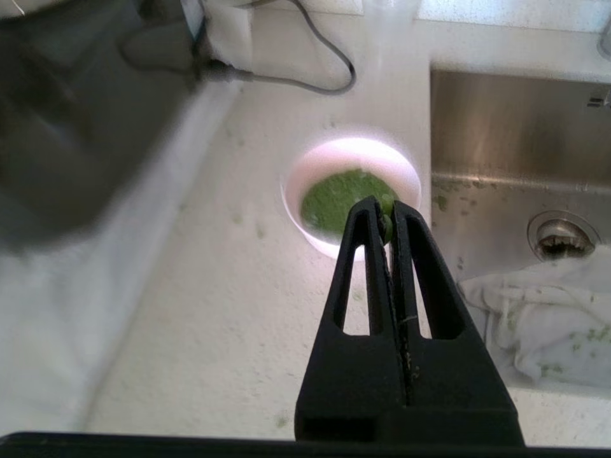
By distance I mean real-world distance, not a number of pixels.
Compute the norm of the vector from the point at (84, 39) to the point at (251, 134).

roughly 20.7 centimetres

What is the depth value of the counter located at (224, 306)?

Roughly 38.0 centimetres from the viewpoint.

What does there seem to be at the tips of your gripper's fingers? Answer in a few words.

A bit of green material

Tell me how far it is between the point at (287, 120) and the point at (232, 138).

They're about 6.9 centimetres apart.

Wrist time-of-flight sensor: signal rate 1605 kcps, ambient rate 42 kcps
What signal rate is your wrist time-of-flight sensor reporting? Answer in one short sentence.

The signal rate is 1605 kcps.

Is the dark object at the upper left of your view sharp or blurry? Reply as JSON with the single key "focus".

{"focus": "blurry"}

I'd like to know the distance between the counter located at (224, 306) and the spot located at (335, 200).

I get 14.7 centimetres.

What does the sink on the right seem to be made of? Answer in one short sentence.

The sink seems to be made of stainless steel.

